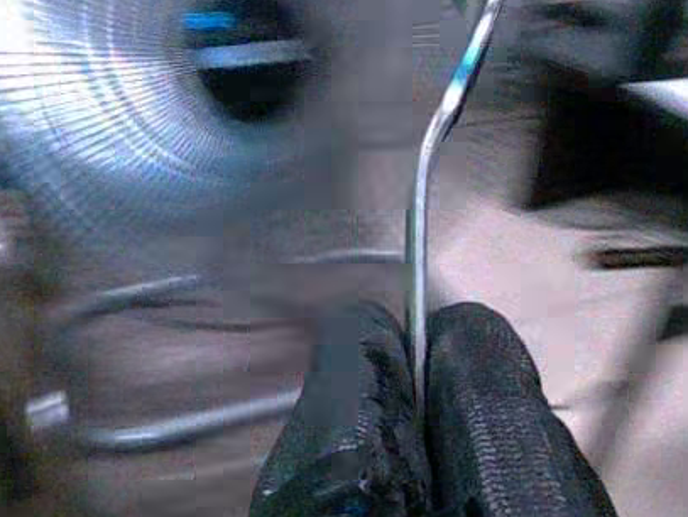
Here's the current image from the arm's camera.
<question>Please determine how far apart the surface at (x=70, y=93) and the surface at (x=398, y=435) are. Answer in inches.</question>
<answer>About 17.9in.</answer>
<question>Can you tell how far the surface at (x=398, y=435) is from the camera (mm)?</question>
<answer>About 67mm.</answer>
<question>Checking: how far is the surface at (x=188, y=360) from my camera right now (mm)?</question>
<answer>About 626mm.</answer>
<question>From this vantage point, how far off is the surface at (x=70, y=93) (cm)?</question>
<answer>About 46.3cm.</answer>
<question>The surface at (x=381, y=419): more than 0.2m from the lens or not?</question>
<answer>Nope.</answer>
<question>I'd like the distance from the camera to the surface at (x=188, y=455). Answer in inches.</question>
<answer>About 22.5in.</answer>
